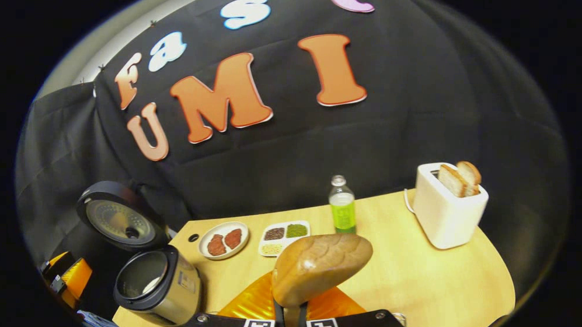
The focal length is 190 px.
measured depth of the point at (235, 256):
51.2cm
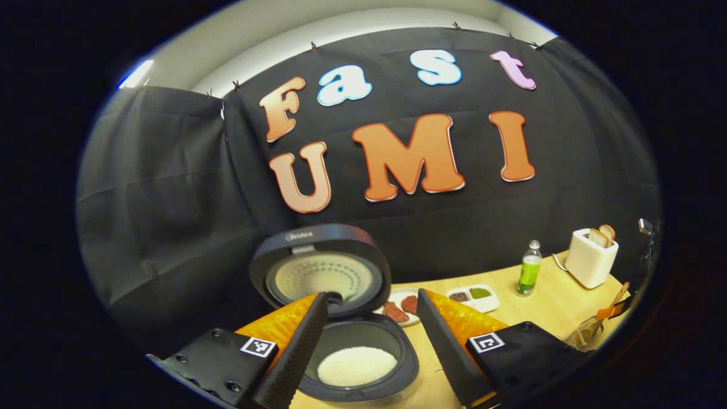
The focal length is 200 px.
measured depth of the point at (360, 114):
68.2cm
